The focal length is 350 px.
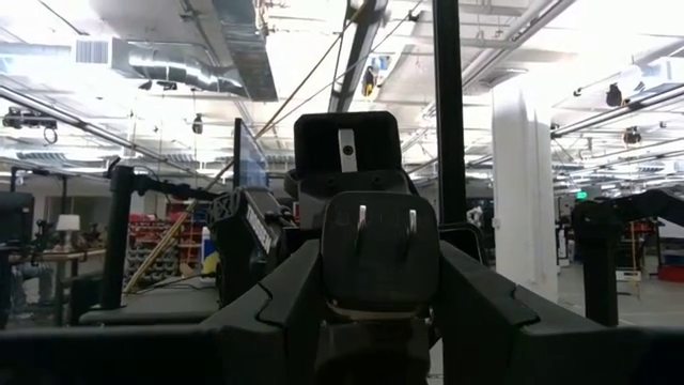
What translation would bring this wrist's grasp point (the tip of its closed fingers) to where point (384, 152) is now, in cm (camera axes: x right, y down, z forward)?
(1.2, -4.3, 8.4)

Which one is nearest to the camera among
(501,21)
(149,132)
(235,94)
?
(501,21)

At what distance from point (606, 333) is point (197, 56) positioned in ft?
13.089

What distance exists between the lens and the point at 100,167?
4607mm

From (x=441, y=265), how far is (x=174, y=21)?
11.935 feet

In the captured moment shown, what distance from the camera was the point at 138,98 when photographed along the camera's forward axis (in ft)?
13.370

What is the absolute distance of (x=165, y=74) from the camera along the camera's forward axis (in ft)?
11.002

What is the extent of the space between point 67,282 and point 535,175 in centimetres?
510.9

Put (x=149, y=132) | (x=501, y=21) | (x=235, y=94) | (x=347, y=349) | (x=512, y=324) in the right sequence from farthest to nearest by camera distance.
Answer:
1. (x=149, y=132)
2. (x=235, y=94)
3. (x=501, y=21)
4. (x=347, y=349)
5. (x=512, y=324)

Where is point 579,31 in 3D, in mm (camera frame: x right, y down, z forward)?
(2225, -1554, 3242)

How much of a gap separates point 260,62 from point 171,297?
264.9 cm

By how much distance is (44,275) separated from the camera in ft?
12.059

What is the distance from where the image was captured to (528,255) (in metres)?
3.527

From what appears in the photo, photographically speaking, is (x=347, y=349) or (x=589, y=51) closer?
(x=347, y=349)

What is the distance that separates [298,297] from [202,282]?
1386mm

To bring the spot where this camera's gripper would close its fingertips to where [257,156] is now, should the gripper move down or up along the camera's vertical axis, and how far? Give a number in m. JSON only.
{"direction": "up", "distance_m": 0.157}

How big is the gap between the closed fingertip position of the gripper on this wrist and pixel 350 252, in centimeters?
1.9

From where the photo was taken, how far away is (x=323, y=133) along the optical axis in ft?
0.633

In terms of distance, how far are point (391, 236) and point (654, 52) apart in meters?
4.971

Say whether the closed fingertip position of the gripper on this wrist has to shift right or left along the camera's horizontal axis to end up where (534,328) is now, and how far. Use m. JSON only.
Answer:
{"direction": "right", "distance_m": 0.021}

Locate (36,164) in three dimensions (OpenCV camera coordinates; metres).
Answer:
(-3.884, -0.396, 4.313)

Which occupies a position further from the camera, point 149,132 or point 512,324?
point 149,132

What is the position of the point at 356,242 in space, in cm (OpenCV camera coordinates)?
(0.3, 1.3, 9.4)

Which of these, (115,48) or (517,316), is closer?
(517,316)

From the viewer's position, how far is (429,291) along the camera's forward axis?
0.089 m

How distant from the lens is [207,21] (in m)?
3.032

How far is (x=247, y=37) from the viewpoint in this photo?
9.253ft
